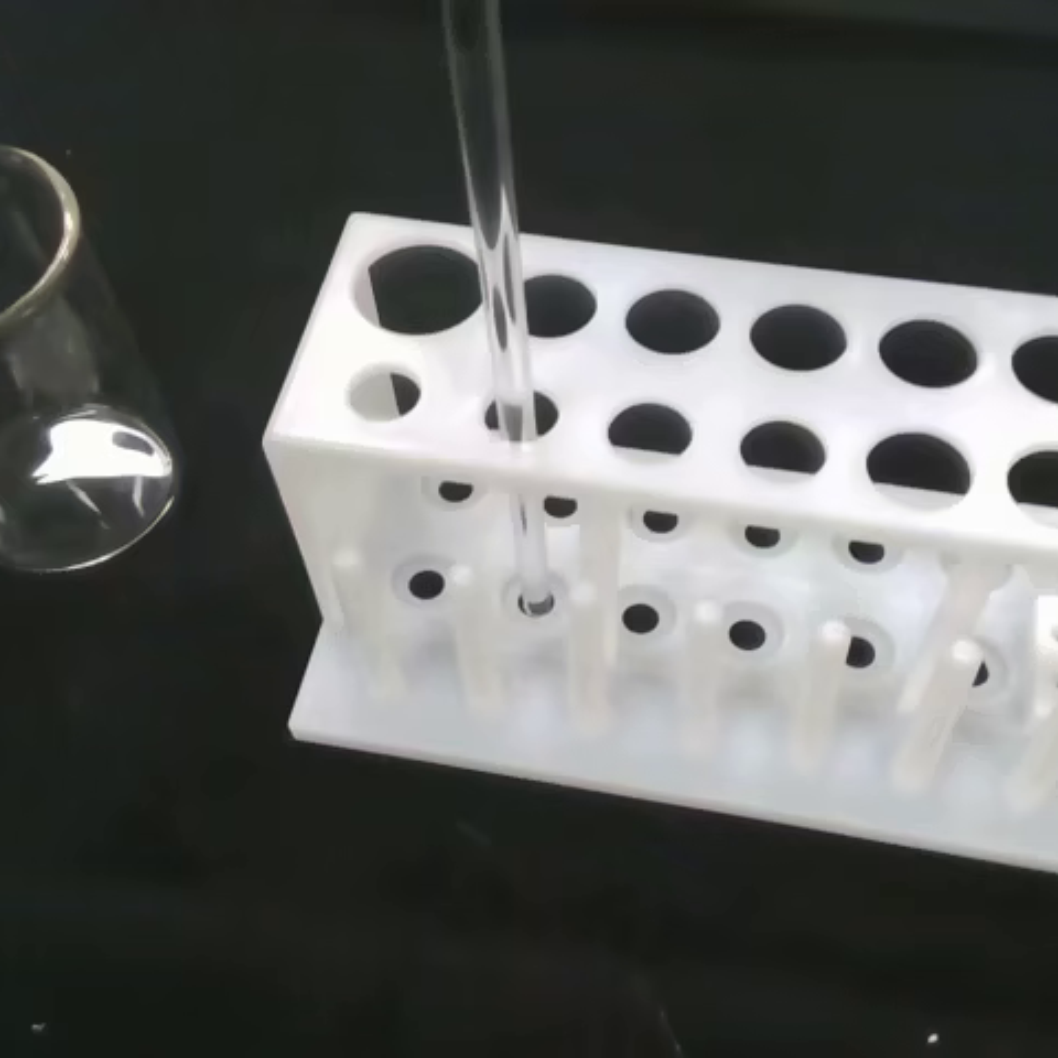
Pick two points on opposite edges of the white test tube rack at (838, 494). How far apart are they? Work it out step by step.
Actual span ≈ 13.1 cm
Opposite edges: (736, 813), (804, 270)
Apparent span = sqrt((804 - 736)^2 + (813 - 270)^2) = 547 px
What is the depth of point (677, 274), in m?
0.31
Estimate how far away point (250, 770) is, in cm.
34.1
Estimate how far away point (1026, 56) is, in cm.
48.3
